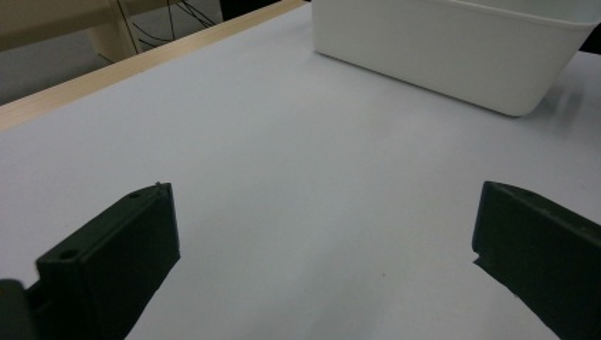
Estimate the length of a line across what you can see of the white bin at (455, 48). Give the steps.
Physical size ≈ 23.8 cm
Edges: (332, 58), (571, 58)
Apparent size = 571 − 332 = 239 px
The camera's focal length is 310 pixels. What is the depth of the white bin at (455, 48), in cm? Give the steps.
Distance from the camera = focal length × physical size / apparent size = 310 × 23.8 / 239 = 30.9 cm
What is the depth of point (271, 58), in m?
0.41
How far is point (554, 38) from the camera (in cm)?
25.2
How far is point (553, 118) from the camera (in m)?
0.32
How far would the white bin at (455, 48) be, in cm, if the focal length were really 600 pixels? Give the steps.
Distance from the camera = focal length × physical size / apparent size = 600 × 23.8 / 239 = 59.7 cm
